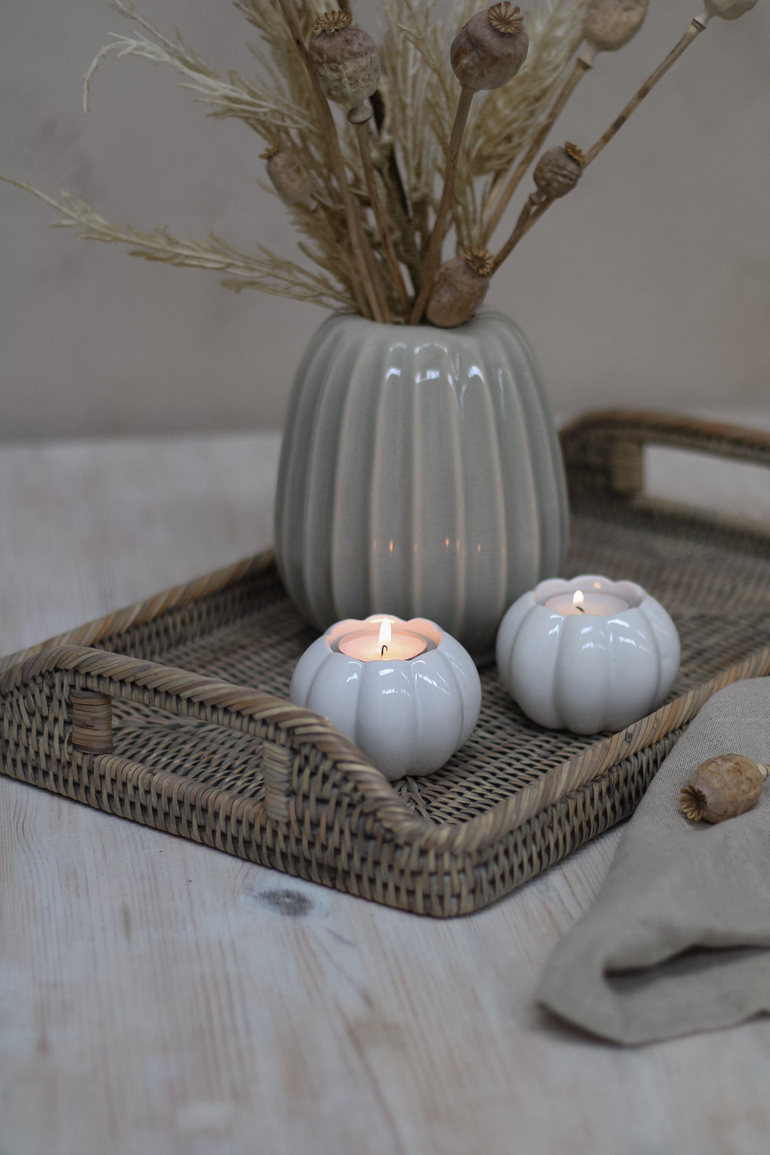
[request] Point [582, 479] or the white ceramic pumpkin tea light holder @ [393, 689]: which one is nearer the camera? Format: JSON
[reply] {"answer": "white ceramic pumpkin tea light holder @ [393, 689]"}
[request] Judge whether point [42, 852] lies more than 200 centimeters away from the camera. Format: JSON
[reply] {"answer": false}
[request] Depth of the dried poppy seed pod @ [345, 62] from the viewer in centimeters? Format: JSON
[reply] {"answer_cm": 79.1}
[request] Can you tell if the grey ribbed ceramic vase is more than 210 centimeters away from the camera? Format: JSON
[reply] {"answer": false}
[request] What distance is point [327, 973] from the camera at in centimeters? Format: JSON
[reply] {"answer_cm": 70.1}
[request] What's the range from the camera to point [322, 876] in centimeters? Format: JSON
[reply] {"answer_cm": 74.3}
[request] Distance from the dried poppy seed pod @ [345, 62] to the white ceramic pumpkin tea light holder @ [393, 689] in centimeters? Format: JSON
[reply] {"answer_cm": 26.8}
